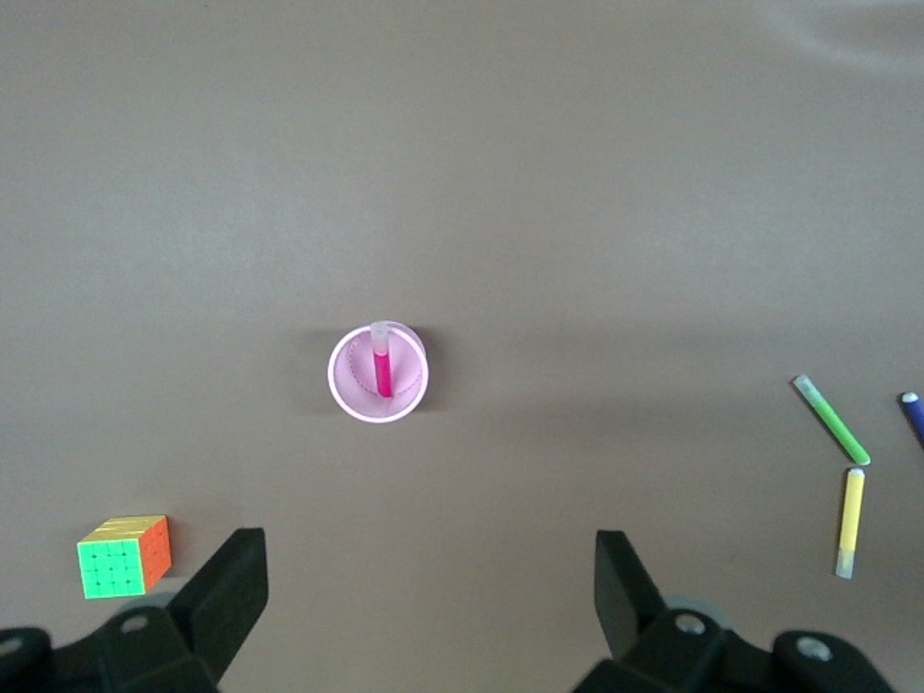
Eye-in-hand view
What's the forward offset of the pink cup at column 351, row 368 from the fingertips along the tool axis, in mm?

Looks like 424 mm.

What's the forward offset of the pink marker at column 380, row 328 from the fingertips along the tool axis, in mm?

Looks like 327 mm.

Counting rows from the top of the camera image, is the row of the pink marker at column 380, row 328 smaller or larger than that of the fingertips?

The row number is smaller for the pink marker at column 380, row 328.

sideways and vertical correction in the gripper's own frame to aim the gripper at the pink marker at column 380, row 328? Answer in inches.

Move 2.5 in to the left and 2.2 in up.

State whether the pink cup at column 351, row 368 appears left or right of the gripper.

Looks like left.

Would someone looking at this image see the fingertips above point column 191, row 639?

Yes.

